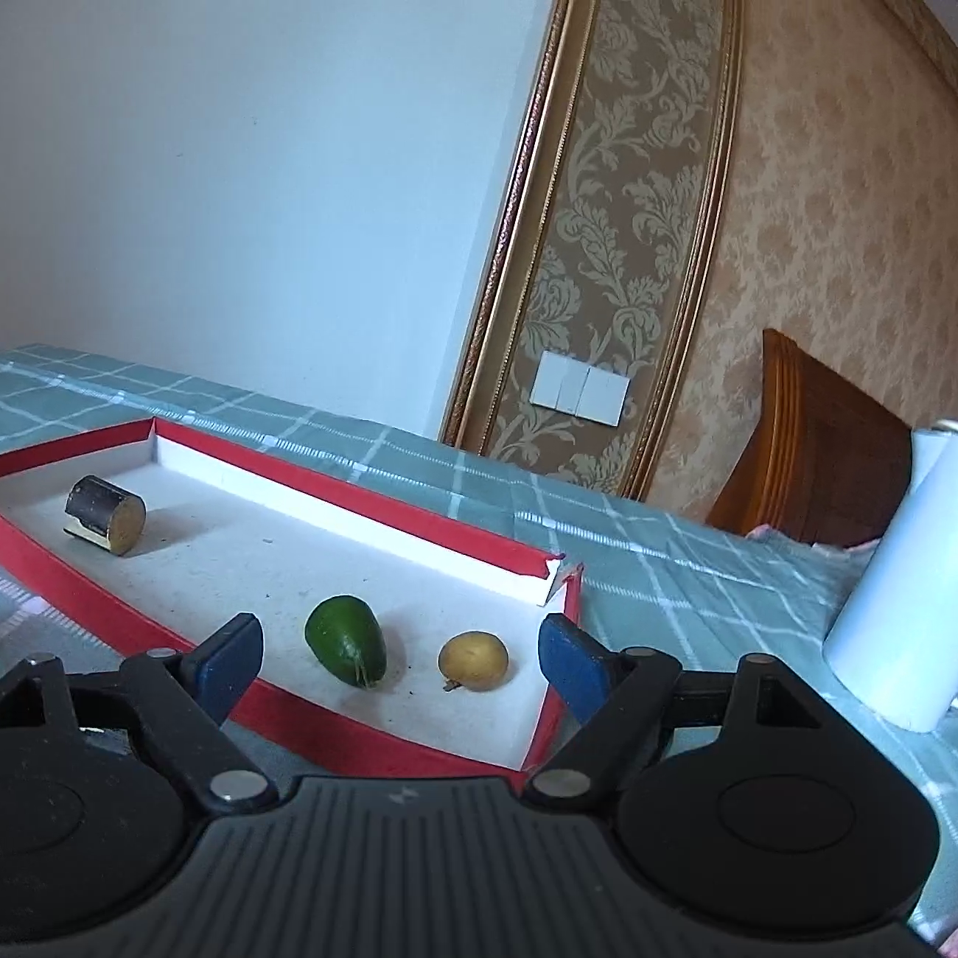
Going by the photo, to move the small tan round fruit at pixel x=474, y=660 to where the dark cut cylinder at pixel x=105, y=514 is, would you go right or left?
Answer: Left
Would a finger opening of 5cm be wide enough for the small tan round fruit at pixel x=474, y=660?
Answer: Yes
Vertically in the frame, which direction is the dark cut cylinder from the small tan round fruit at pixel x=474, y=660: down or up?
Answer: Up
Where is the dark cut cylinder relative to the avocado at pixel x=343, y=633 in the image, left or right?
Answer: Left
